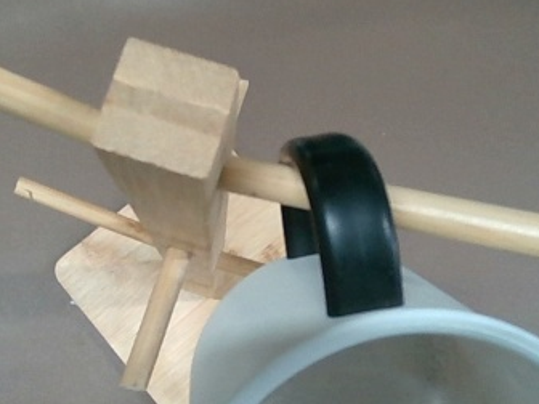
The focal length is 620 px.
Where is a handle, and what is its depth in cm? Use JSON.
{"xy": [348, 228], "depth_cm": 13.0}
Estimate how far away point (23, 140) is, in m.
0.478
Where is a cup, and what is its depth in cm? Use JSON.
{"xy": [392, 401], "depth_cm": 20.0}
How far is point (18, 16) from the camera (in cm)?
49.6
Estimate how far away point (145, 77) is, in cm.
13.3
